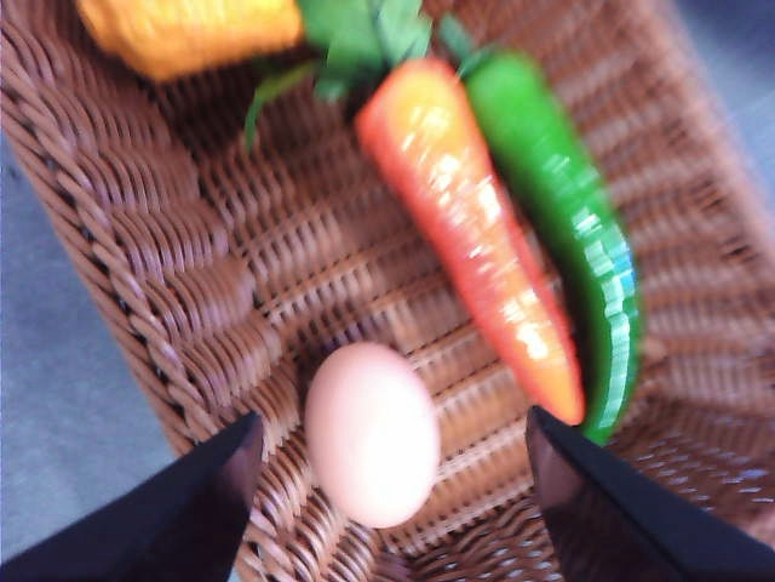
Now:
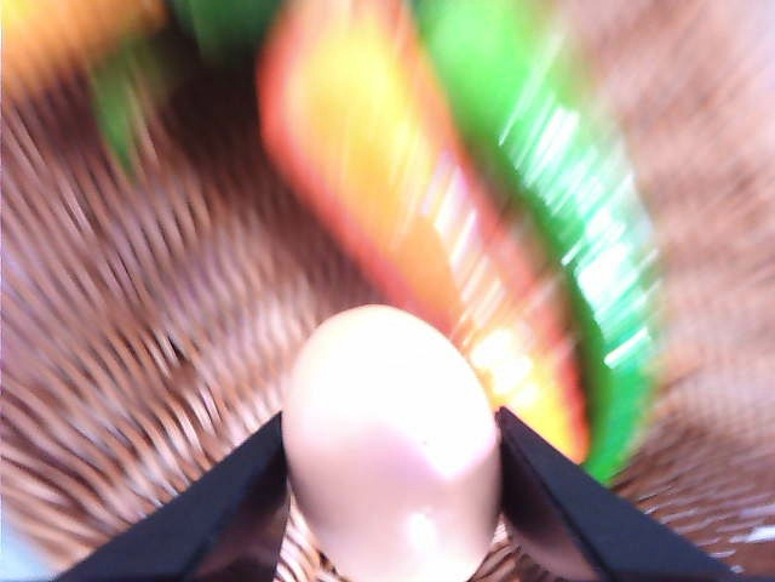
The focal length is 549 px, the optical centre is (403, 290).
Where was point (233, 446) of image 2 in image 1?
hidden
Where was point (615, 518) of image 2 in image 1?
on the gripper
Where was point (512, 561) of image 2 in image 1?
on the gripper
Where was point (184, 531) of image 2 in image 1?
on the gripper
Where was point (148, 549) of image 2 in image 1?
on the gripper
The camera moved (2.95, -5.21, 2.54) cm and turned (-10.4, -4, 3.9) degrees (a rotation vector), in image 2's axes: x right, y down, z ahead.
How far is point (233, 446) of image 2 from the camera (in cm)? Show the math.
In image 1: hidden, so can't triangulate
Depth ~ 17.9 cm
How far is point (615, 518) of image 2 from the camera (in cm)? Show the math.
In image 1: it moves with the camera, so can't triangulate
Depth ~ 6.9 cm
